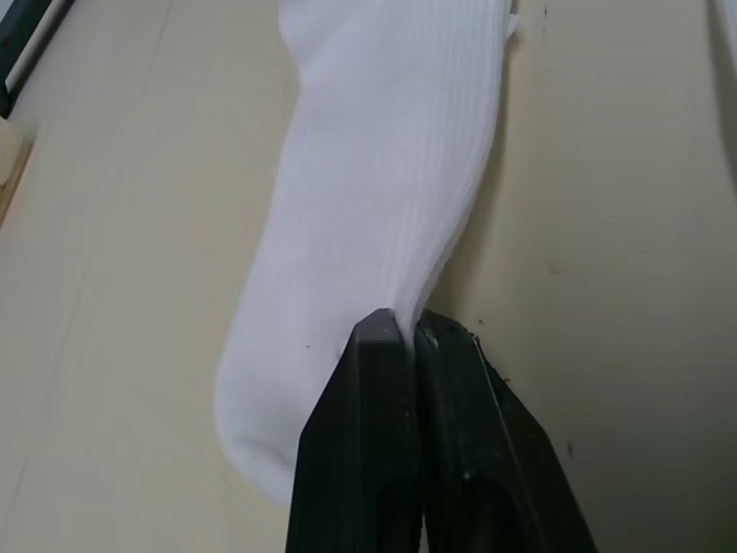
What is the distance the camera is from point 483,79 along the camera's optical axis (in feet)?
0.372

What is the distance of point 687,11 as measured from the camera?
0.103 meters

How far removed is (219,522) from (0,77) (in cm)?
55.5

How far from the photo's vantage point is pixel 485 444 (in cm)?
6.1

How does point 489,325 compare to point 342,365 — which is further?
point 489,325

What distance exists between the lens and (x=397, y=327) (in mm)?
83

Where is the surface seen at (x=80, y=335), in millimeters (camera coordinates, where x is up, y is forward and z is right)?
(-30, 248, -145)

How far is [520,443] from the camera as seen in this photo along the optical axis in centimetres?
6.2

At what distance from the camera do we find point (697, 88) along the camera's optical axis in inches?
3.84

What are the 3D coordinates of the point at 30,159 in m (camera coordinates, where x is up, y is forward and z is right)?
(0.105, 0.441, -0.305)

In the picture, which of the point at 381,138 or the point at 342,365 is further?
the point at 381,138

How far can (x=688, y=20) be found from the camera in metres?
0.103

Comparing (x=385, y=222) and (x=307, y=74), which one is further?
(x=307, y=74)

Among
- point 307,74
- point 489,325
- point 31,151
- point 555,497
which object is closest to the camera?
point 555,497

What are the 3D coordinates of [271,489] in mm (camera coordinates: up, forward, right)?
(-49, 114, -22)

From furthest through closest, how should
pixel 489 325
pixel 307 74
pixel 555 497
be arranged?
pixel 307 74 → pixel 489 325 → pixel 555 497

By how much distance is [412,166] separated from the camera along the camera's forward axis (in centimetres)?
11.1

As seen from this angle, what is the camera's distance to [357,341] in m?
0.079

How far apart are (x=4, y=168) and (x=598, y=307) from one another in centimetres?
46.4

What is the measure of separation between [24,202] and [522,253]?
1.431ft

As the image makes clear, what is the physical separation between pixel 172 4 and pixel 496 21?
0.996 feet

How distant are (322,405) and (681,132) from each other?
0.085m

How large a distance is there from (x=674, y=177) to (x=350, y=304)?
0.068m
